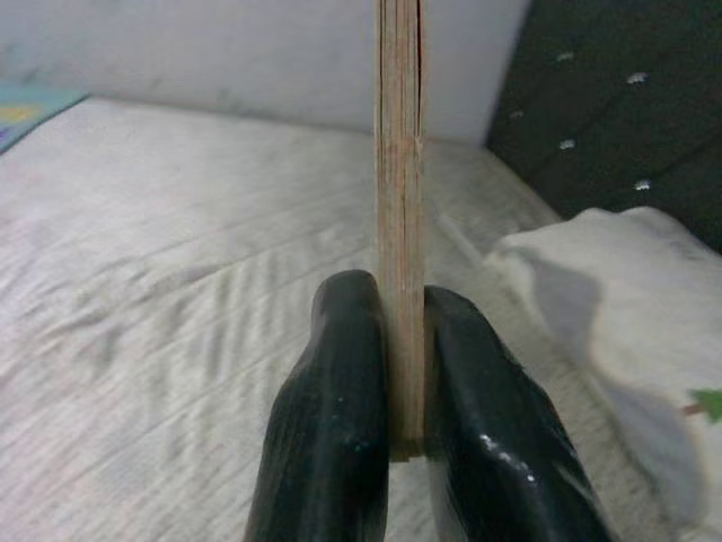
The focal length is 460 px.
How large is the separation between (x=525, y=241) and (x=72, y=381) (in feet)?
2.388

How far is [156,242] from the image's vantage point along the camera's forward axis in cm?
76.1

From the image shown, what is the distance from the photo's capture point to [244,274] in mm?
732

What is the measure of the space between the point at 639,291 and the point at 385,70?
0.675 m

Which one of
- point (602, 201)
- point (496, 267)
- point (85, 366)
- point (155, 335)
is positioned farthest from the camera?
point (602, 201)

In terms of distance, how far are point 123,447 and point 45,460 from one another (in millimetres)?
66

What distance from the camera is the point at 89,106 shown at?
1.231m

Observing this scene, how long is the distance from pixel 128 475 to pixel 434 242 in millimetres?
692

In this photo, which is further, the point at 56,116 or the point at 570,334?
the point at 56,116

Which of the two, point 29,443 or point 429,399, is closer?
point 429,399

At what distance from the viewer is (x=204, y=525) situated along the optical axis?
0.409m

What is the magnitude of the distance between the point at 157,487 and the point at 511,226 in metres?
0.920

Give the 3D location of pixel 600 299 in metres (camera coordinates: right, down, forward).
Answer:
(0.341, 0.044, 0.661)

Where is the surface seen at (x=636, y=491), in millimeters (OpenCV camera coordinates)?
(323, 265, 541)

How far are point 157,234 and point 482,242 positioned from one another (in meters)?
0.651

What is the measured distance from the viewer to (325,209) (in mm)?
983

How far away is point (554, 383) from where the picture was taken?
673 millimetres

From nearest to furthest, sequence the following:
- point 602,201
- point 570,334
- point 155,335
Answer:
point 155,335 → point 570,334 → point 602,201

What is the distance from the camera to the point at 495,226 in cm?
108.2

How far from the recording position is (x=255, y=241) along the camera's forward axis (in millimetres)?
821

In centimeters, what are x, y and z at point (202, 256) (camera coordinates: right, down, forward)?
(-27.0, -2.1, 75.2)

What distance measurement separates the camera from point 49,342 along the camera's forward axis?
55.0 cm

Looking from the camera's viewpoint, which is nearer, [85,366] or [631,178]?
[85,366]
